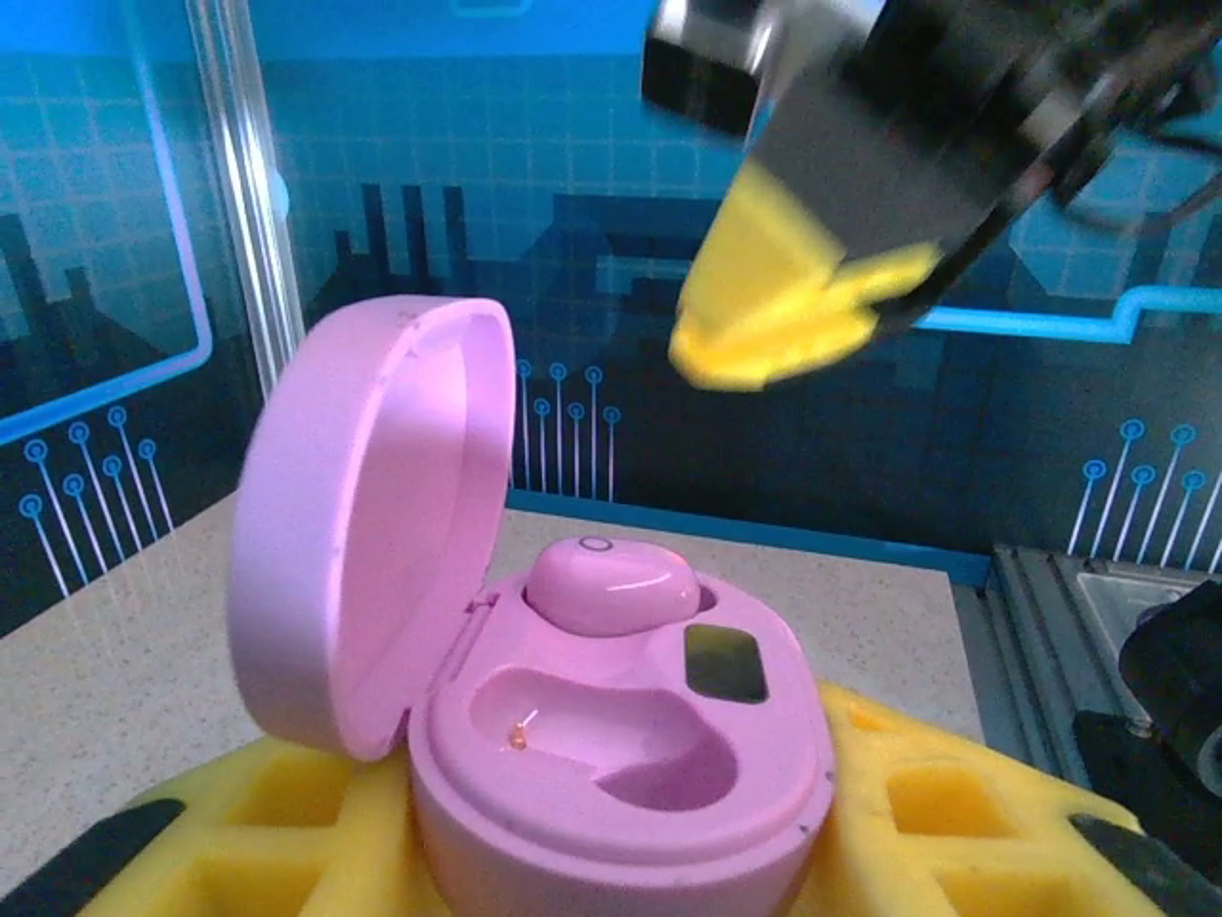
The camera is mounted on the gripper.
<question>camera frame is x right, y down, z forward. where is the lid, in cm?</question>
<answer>(-2.3, 0.2, 6.2)</answer>
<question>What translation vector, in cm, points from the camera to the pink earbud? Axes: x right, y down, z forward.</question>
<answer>(-0.1, 1.6, 9.0)</answer>
